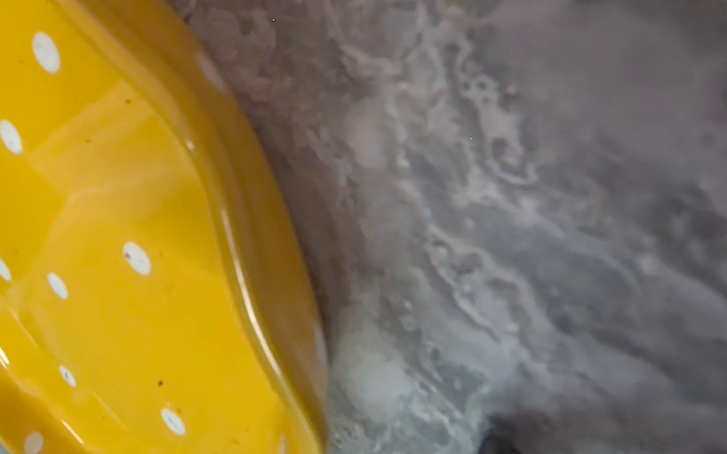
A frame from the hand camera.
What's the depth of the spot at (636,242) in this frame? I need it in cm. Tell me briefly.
Approximately 8.0 cm.

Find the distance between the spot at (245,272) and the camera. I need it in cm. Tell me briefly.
Around 7.8 cm.

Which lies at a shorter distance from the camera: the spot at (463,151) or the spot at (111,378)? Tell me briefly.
The spot at (463,151), it seems.

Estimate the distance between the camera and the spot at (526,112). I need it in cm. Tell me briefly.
7.6 cm.

